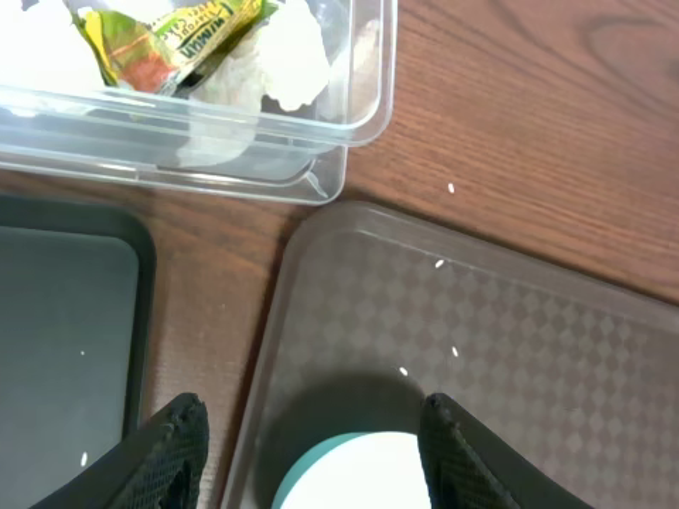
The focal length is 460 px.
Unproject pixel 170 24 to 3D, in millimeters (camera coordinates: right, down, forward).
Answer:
(-97, -132, 257)

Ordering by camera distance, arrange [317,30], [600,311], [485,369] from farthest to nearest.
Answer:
[600,311]
[485,369]
[317,30]

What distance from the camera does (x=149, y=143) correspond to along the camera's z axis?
0.231 meters

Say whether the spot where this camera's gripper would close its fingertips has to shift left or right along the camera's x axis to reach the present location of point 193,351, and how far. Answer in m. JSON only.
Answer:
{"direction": "left", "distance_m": 0.075}

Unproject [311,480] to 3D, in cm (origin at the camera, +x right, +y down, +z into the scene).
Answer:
(-1.4, 10.9, 22.0)

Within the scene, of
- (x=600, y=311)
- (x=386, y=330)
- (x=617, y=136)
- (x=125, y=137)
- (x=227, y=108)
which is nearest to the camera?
(x=227, y=108)

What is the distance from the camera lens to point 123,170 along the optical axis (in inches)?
9.73

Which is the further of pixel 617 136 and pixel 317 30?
pixel 617 136

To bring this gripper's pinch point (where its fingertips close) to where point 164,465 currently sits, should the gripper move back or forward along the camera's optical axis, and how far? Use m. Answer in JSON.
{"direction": "back", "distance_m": 0.023}

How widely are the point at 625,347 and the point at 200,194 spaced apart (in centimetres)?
33.0

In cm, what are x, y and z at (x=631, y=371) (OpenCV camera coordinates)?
(22.0, 8.8, 35.9)

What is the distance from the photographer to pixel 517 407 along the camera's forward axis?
1.046 ft

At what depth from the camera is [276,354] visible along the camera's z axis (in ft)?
0.869

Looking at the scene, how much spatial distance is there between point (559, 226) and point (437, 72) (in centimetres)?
14.6

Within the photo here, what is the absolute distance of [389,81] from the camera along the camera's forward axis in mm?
198

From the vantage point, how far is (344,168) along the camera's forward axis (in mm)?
292

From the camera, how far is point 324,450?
0.224 m

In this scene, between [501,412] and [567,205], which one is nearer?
[501,412]

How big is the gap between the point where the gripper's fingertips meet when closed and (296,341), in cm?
17.7

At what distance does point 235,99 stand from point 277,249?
8.9 centimetres

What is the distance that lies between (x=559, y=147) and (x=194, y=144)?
0.277m

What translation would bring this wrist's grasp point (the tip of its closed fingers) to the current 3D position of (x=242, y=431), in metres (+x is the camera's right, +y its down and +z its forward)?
(-0.047, 0.065, 0.157)

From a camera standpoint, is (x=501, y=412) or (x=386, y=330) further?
(x=501, y=412)

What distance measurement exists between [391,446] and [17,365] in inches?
7.62

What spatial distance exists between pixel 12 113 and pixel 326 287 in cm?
18.9

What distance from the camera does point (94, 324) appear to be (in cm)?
23.4

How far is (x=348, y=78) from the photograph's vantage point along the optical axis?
23.8cm
